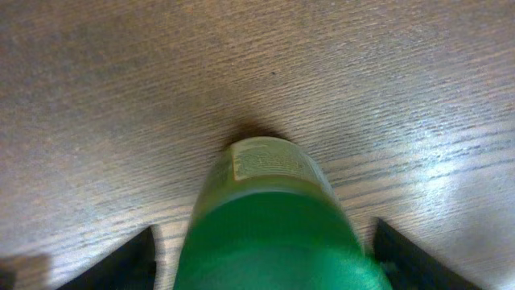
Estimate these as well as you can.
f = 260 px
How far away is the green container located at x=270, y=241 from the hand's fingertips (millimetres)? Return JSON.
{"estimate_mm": 33}
